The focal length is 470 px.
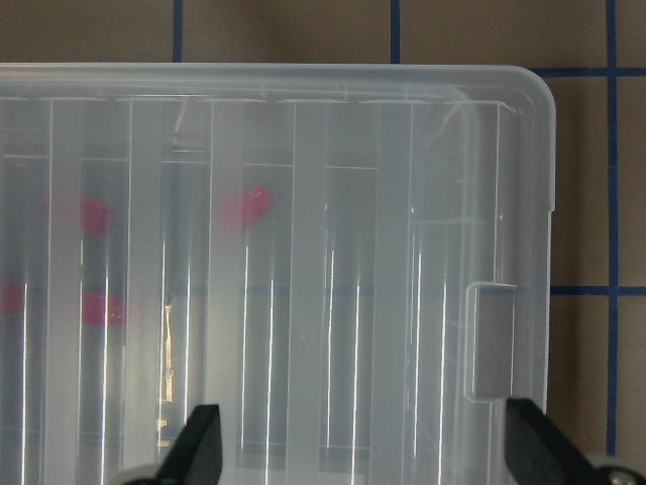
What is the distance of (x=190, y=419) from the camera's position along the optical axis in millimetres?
134

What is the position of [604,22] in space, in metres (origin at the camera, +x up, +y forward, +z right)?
(0.242, 0.512, 0.307)

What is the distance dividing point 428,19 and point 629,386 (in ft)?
1.50

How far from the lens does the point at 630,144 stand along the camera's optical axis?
511 millimetres

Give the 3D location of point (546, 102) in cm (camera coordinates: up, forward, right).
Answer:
(9.7, 32.4, 15.3)

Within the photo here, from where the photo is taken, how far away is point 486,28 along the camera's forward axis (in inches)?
20.33

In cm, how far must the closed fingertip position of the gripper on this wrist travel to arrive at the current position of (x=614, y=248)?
46.7

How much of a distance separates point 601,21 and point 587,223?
8.77 inches

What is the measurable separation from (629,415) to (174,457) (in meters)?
0.56

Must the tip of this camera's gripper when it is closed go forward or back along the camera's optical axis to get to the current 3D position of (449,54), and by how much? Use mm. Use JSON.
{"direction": "forward", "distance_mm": 357}

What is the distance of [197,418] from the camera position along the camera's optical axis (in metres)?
0.13

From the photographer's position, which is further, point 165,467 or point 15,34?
point 15,34

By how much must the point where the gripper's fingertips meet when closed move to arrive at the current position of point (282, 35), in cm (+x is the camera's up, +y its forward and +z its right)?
(28.7, 36.1, -6.0)

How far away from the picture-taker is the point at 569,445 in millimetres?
116

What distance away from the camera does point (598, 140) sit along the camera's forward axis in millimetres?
512

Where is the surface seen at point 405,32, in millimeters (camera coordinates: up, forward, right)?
(232, 519, 89)

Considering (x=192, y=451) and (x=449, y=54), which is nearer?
(x=192, y=451)

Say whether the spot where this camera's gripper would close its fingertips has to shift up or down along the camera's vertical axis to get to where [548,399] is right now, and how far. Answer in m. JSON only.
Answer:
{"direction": "down", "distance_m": 0.114}

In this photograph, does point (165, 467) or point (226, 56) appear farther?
point (226, 56)

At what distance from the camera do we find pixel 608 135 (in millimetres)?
512

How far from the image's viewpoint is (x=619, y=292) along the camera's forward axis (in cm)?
51.1

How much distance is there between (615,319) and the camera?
51.1 centimetres

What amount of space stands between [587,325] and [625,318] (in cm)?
4.2

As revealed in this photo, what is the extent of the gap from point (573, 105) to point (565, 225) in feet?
0.43
